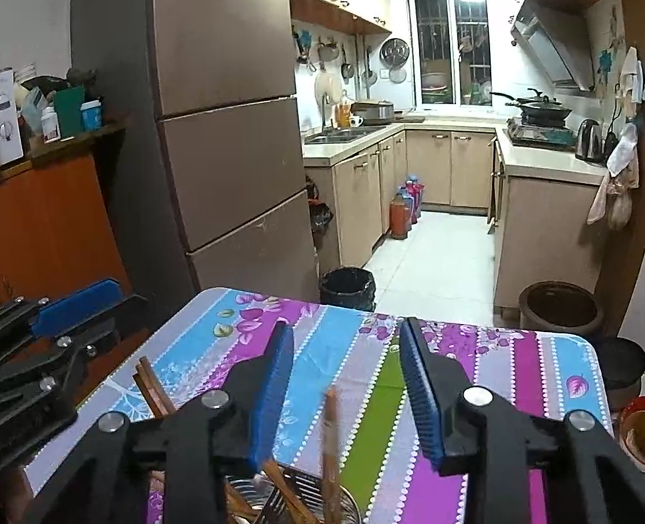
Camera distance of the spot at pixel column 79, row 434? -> 40.4 centimetres
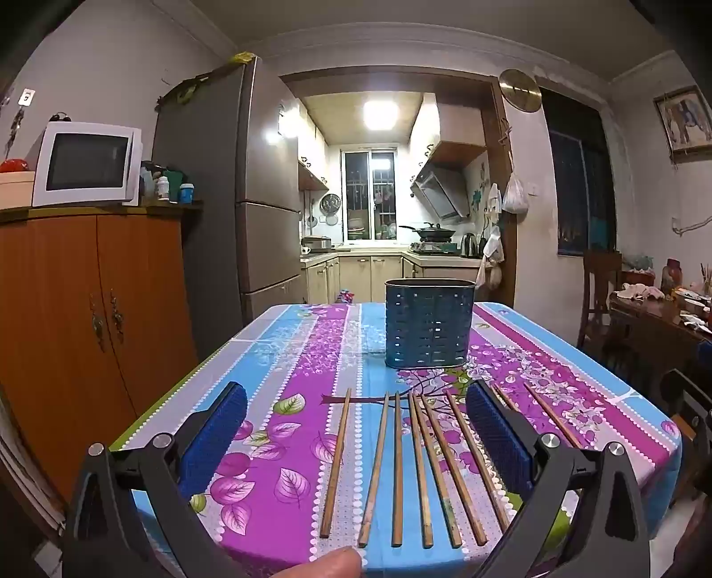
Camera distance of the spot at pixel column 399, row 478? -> 21.8 centimetres
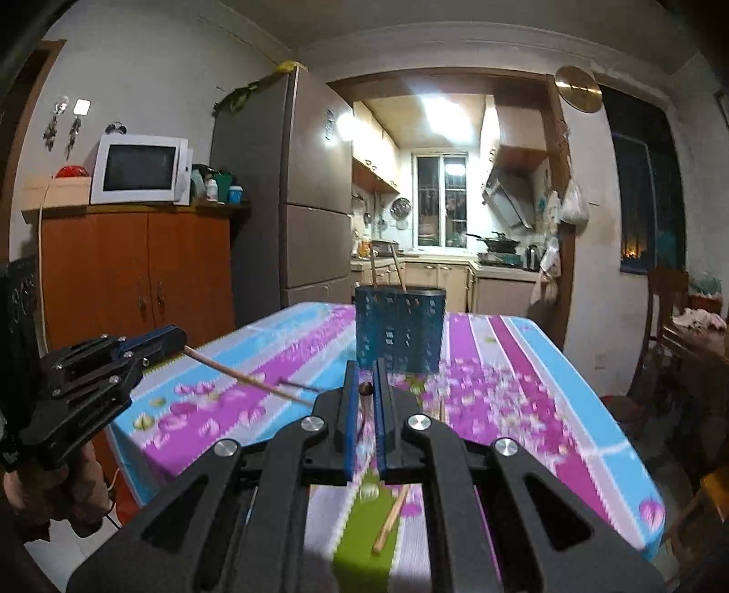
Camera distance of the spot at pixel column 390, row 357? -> 45.4 centimetres
